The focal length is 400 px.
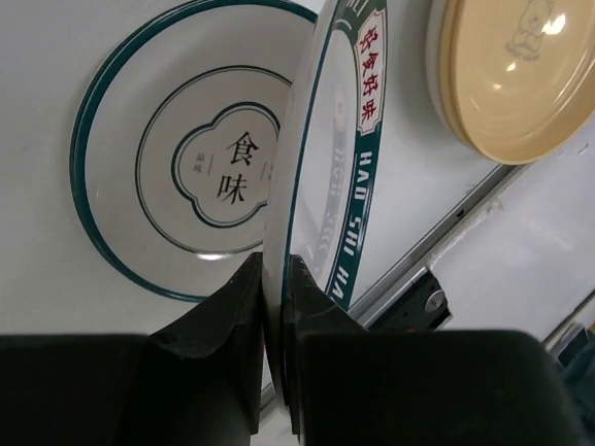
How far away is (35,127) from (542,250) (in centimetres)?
57.2

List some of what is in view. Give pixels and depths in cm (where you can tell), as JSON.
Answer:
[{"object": "lettered plate", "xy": [348, 187]}, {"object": "green-lined plate", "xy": [195, 162], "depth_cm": 23.2}]

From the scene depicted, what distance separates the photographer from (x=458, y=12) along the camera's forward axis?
9.47 inches

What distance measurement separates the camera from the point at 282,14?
0.218m

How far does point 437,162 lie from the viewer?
34.6 cm

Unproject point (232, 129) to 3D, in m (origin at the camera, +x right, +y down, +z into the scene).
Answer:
(-0.038, -0.055, 0.235)

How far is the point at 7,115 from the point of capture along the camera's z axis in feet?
0.581

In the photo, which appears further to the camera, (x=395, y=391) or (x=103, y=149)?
(x=103, y=149)

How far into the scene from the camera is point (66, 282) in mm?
227

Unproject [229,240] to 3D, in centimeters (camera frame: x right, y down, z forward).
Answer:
(-4.6, 1.2, 27.1)

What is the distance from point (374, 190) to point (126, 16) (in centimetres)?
21.0

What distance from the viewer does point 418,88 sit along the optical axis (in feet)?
0.968

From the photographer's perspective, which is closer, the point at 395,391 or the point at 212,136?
the point at 395,391

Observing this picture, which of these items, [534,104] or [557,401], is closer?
[557,401]

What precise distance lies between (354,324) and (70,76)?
177 millimetres

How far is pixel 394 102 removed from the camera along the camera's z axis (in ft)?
0.951

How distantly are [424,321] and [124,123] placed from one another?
37.8 centimetres

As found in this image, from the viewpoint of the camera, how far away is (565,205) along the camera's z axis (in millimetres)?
505
